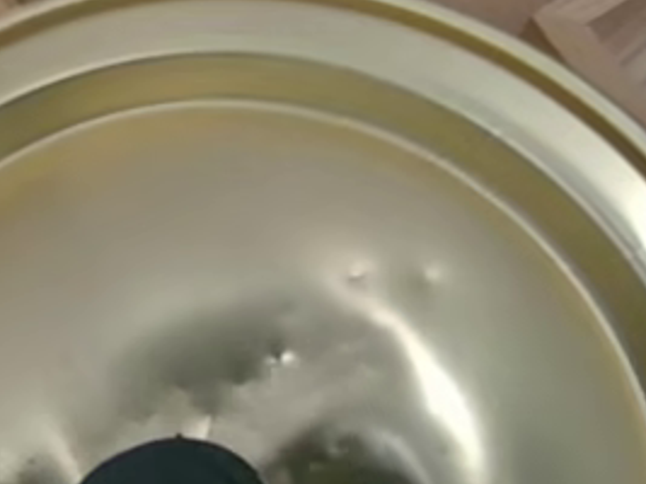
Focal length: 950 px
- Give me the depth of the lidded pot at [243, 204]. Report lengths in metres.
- 0.146 m
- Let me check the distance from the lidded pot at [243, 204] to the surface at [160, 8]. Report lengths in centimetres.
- 3.4 cm
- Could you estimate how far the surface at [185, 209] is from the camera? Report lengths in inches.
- 5.8 in
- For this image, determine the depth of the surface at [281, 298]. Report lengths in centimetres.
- 13.9 cm
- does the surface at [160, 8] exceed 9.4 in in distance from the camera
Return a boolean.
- False
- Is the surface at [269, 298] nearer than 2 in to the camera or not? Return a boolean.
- False
